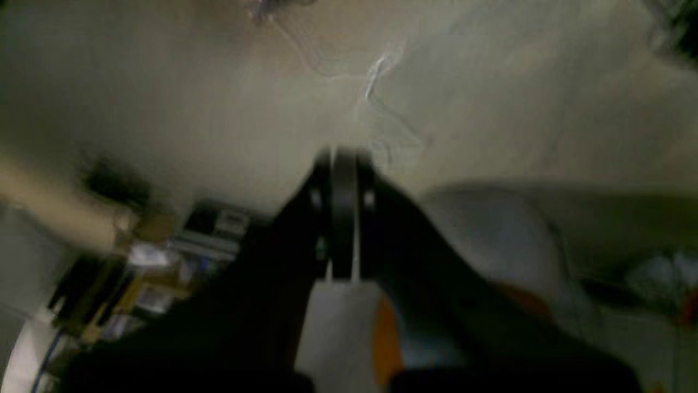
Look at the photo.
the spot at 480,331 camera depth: 5 centimeters
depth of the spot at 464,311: 6 centimeters
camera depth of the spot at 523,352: 5 centimeters
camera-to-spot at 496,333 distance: 5 centimeters
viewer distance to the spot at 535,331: 5 centimeters
